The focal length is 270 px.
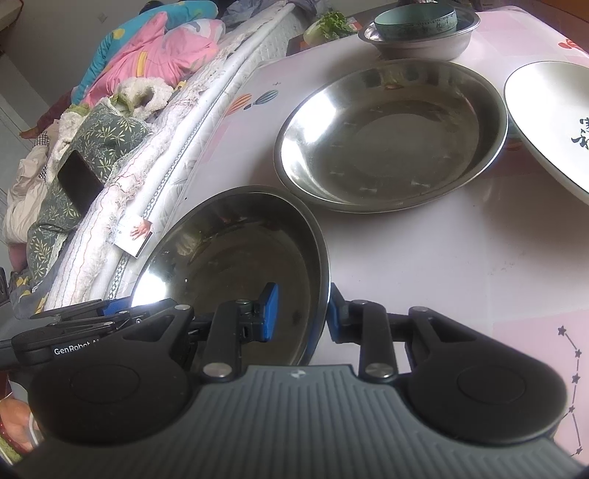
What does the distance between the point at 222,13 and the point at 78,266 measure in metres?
1.691

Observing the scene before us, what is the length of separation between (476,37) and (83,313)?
58.6cm

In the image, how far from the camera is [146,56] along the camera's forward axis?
63.1 cm

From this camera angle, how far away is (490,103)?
158 mm

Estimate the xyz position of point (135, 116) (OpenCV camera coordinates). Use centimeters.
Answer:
(-41.7, -27.9, 57.8)

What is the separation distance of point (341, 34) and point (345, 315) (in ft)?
2.006

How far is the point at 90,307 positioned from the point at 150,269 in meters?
0.079

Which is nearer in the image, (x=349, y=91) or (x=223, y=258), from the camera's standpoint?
(x=223, y=258)

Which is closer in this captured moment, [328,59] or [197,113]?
[328,59]

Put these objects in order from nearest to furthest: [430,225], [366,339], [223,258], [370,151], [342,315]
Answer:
[366,339], [342,315], [430,225], [223,258], [370,151]

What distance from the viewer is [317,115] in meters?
0.264

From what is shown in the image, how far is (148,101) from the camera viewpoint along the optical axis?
1.924ft

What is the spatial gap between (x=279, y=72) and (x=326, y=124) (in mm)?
279

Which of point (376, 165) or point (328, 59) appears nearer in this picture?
point (376, 165)

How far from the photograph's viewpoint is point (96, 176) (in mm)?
439

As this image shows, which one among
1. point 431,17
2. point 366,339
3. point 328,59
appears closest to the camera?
point 366,339

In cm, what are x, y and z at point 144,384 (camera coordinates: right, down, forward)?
(-3.4, 3.5, 4.6)

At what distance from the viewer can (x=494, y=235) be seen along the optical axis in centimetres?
14.2

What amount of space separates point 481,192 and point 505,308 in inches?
3.28

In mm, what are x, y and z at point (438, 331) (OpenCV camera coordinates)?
(43, 32, 72)

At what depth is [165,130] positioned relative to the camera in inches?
17.90

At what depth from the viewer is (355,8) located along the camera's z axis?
4.482 ft

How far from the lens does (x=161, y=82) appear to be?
2.049ft
